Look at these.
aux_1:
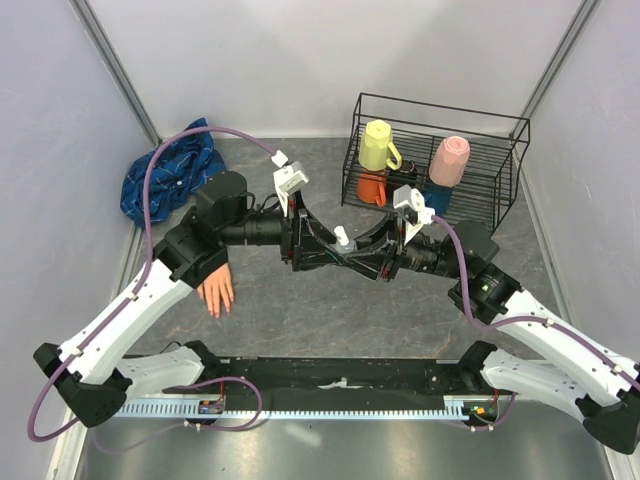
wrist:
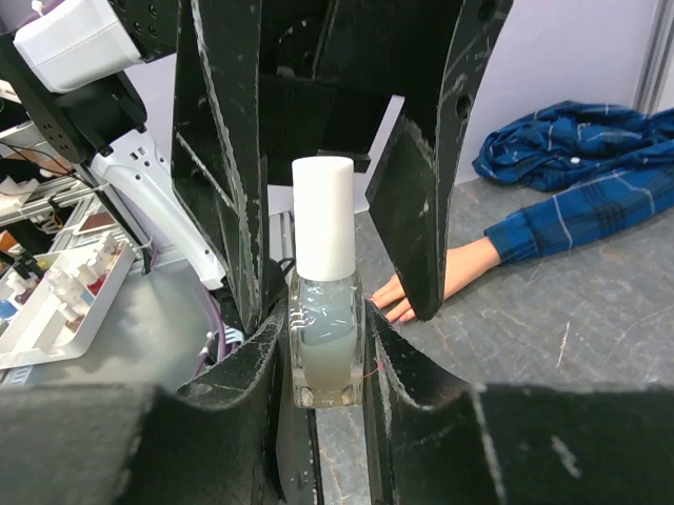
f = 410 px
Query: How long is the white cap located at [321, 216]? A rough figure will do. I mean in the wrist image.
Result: Approximately 0.03 metres.
